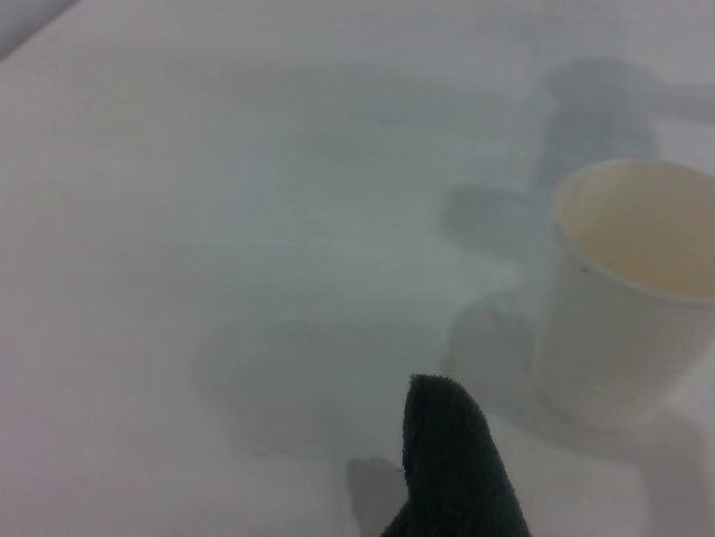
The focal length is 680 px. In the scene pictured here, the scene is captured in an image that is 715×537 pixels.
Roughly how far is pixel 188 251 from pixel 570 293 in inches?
7.17

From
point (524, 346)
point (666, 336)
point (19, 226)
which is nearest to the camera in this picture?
point (666, 336)

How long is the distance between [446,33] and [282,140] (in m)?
0.188

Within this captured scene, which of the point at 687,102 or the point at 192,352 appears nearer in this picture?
the point at 192,352

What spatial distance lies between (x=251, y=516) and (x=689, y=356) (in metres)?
0.153

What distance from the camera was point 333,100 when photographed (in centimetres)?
43.5

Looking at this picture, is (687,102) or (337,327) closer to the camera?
(337,327)

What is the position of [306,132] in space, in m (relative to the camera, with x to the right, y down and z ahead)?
(-0.026, -0.083, 0.406)

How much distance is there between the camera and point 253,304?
0.302 m

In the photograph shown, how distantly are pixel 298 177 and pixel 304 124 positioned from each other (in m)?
0.054

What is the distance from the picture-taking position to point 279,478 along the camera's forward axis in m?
0.241

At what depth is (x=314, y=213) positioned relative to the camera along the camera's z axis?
0.351m

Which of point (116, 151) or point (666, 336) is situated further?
point (116, 151)

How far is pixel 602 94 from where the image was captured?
452mm

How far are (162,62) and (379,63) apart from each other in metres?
0.147

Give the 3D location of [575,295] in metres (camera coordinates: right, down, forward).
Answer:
(0.073, 0.008, 0.221)

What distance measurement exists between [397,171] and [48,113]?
21.3 centimetres

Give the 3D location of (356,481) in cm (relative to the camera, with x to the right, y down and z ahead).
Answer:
(0.2, 7.4, 24.1)

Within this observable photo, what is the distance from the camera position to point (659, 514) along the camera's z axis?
237 millimetres

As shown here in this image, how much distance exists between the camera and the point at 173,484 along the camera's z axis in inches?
9.37

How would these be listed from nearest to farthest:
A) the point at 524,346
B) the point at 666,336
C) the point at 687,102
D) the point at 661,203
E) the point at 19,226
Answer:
the point at 666,336 < the point at 661,203 < the point at 524,346 < the point at 19,226 < the point at 687,102

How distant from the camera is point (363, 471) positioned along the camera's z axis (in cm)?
24.4

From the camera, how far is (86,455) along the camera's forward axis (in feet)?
0.805
